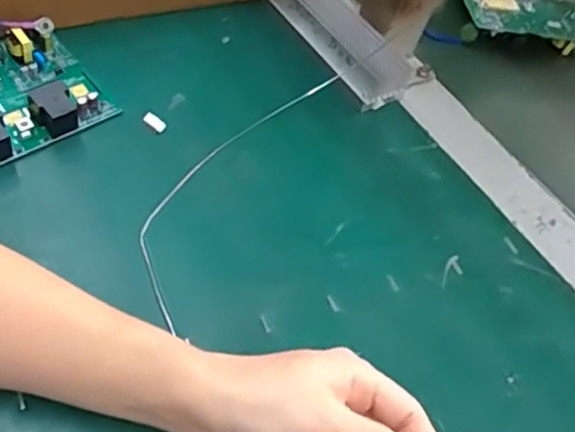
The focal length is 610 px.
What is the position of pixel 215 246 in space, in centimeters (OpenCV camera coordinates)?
(-4.6, 1.8, 38.8)

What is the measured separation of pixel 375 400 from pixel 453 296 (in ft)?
0.419

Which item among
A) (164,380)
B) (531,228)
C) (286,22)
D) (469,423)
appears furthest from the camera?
(286,22)

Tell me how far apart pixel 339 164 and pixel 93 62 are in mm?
207

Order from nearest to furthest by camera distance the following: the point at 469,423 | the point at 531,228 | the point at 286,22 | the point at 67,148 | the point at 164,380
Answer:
the point at 164,380 → the point at 469,423 → the point at 67,148 → the point at 531,228 → the point at 286,22

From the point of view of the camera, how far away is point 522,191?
0.473m

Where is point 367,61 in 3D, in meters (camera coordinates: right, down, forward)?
(0.059, -0.119, 0.472)

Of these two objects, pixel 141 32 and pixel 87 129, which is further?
pixel 141 32

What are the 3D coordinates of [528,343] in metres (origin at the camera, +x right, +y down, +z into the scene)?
(0.136, 0.071, 0.396)

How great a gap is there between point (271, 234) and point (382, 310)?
80 mm

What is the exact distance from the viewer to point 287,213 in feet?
1.363

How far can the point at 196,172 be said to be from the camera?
418mm

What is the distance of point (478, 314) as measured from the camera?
1.316 ft

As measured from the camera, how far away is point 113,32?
48.6 cm

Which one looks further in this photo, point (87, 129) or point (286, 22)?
point (286, 22)

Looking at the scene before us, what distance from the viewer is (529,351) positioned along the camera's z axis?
0.393 meters

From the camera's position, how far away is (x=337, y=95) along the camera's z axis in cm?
47.7

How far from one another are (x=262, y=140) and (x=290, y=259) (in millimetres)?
100

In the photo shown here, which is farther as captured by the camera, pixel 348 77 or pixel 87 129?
pixel 348 77

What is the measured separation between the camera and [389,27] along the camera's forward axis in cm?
49.9

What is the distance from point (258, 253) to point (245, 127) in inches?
4.33

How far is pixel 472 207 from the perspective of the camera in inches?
17.86

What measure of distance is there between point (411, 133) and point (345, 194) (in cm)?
8.9
